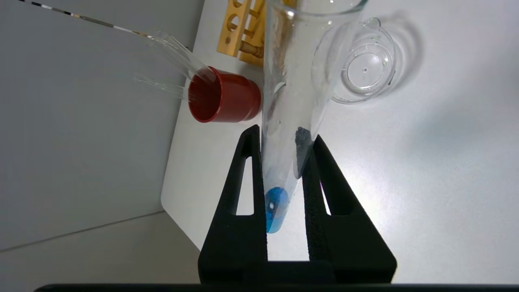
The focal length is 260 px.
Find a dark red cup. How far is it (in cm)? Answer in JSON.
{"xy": [224, 97], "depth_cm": 36.0}
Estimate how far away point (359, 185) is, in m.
0.329
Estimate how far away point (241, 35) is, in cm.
34.1
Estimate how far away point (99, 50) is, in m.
0.432
